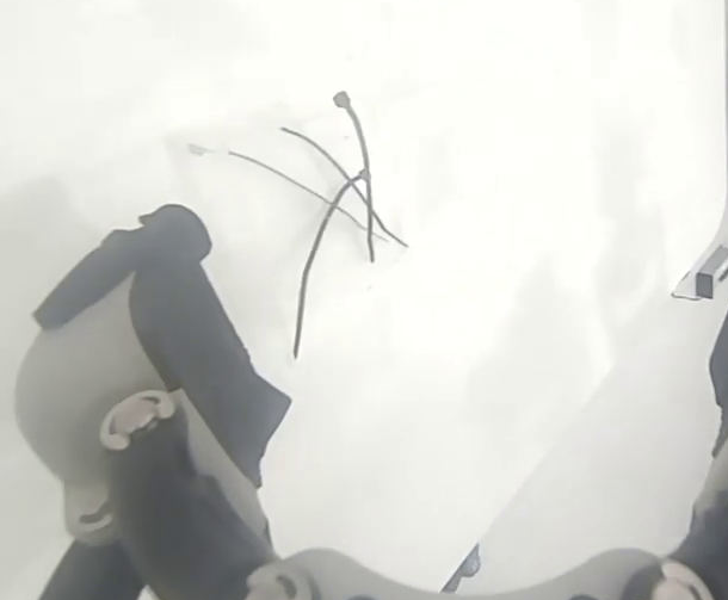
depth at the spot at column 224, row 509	3 inches
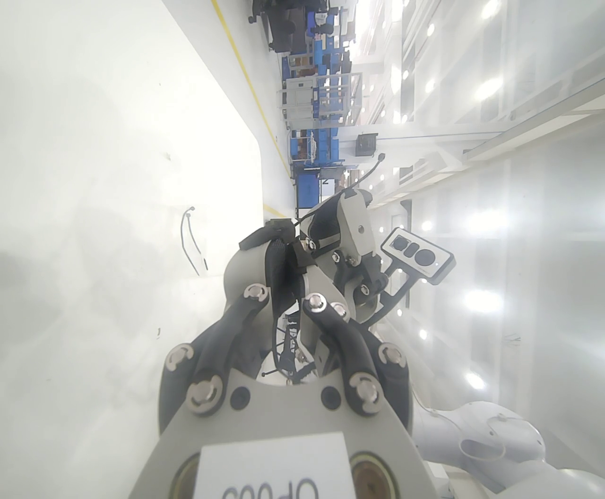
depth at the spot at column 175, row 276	11 inches
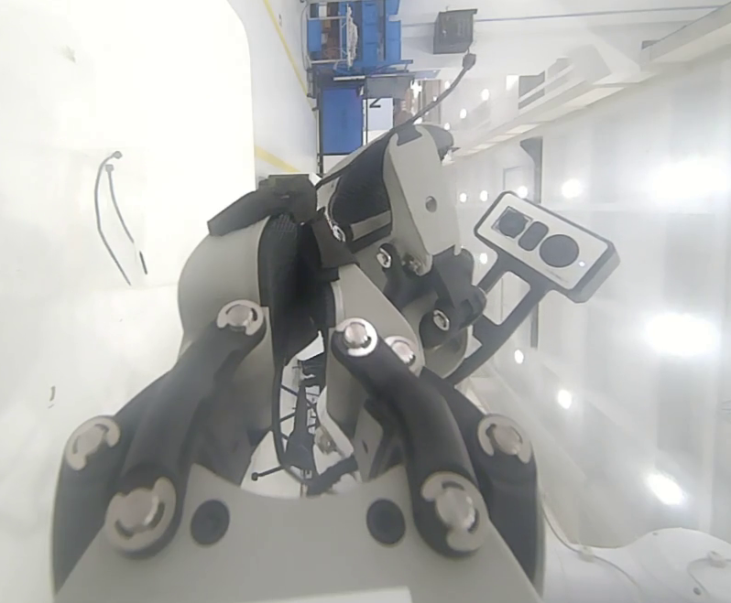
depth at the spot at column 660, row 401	196 inches
